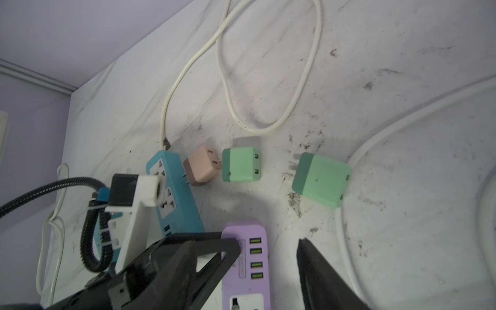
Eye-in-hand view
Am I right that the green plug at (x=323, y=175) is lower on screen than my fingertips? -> No.
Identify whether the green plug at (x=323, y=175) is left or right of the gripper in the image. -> Right, no doubt.
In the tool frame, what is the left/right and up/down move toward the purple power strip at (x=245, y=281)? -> Move 2 mm right and 104 mm down.
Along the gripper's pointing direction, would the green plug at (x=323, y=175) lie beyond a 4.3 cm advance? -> Yes.
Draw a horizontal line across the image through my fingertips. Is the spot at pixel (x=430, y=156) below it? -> No.
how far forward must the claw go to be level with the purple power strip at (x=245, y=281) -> Around 40 mm to go.
